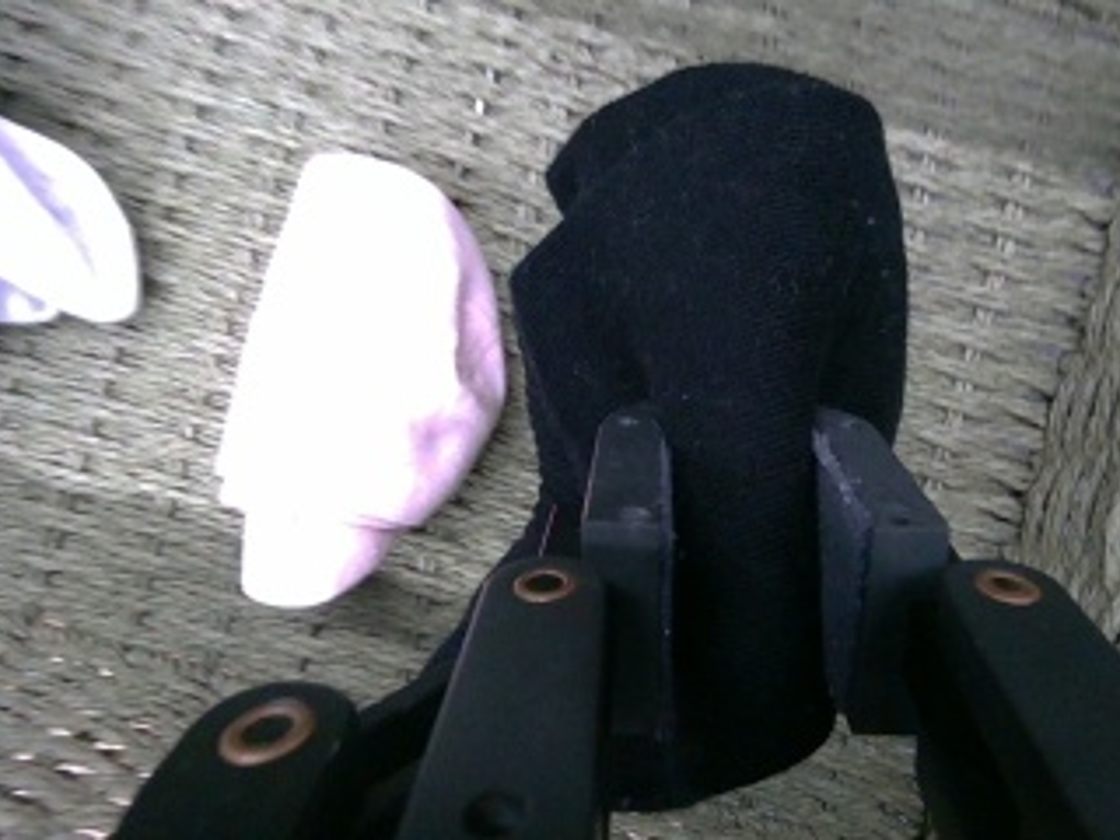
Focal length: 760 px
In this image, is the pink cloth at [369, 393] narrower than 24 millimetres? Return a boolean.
False
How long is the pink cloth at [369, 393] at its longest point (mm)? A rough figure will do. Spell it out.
One hundred one millimetres
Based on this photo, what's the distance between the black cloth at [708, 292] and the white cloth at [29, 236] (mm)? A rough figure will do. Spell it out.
One hundred eighty-six millimetres
